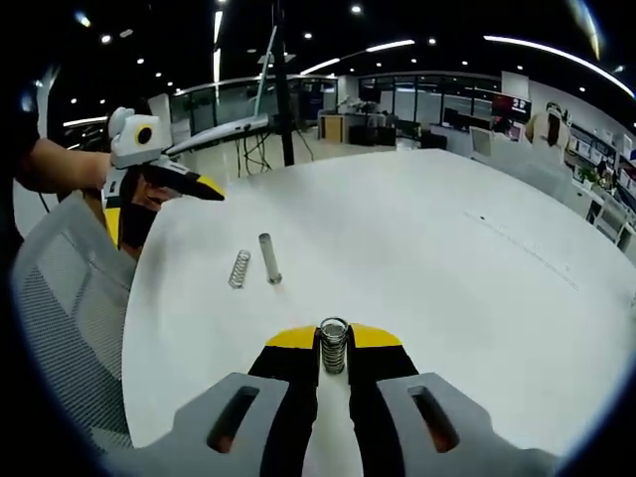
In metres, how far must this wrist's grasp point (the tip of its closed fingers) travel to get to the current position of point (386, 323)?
0.073

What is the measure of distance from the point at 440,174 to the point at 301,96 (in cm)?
555.8

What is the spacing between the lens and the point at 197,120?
416.5 cm

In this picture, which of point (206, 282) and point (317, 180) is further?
point (317, 180)

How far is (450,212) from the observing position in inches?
13.85

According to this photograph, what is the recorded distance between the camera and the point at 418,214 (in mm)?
346

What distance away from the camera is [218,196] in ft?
0.796

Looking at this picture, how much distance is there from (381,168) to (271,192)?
32.4 cm

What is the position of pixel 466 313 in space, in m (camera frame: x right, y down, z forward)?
(0.144, 0.081, 0.170)

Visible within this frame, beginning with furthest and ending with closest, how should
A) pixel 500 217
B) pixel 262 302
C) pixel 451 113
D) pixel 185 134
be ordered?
pixel 185 134
pixel 451 113
pixel 500 217
pixel 262 302

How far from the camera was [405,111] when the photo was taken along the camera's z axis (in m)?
4.726

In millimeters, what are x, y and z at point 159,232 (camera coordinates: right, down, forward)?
(-333, -4, 325)

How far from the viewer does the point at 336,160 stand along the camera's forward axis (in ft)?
2.142

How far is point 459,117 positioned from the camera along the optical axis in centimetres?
335.5

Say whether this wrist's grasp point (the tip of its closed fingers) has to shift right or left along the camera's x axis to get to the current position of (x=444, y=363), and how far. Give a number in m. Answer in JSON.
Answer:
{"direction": "right", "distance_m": 0.096}

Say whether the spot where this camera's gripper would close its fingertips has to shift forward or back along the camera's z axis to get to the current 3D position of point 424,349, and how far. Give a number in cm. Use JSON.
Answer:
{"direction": "forward", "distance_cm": 2.2}

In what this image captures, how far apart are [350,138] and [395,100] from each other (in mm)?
1966

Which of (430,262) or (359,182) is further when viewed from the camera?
(359,182)

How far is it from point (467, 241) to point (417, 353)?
0.207 m

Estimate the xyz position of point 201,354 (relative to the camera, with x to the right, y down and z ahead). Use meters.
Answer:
(-0.113, 0.108, 0.143)

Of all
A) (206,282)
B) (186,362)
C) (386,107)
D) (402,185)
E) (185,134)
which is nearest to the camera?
(186,362)

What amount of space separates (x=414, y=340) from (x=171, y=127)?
6215 millimetres

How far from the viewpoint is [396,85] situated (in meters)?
4.565

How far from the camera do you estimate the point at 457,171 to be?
60.2cm

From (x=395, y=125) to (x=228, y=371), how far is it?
569.3 centimetres

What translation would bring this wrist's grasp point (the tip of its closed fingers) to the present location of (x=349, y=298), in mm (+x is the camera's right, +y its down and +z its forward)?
(19, 2, 77)

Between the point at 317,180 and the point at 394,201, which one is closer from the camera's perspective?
the point at 394,201
